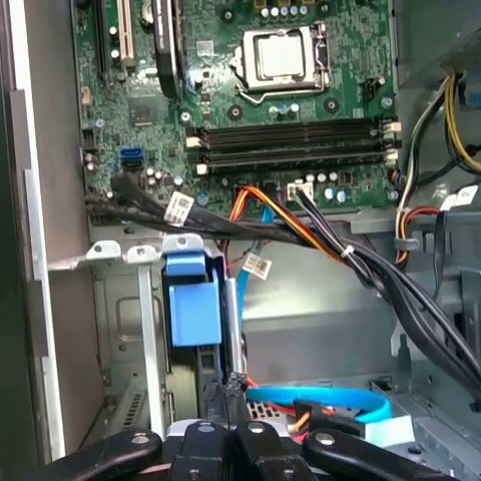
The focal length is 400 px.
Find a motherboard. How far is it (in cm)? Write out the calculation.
Position in the image: (211, 97)
Edge pixels: (80, 106), (395, 106)
Size in the image = 395 - 80 = 315 px
Actual size ≈ 24.5 cm
Depth = focal length · actual size / size in the image = 400 · 24.5 / 315 = 31.1 cm
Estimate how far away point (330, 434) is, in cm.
10.9
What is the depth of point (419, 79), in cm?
30.3
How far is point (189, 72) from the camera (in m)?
0.30
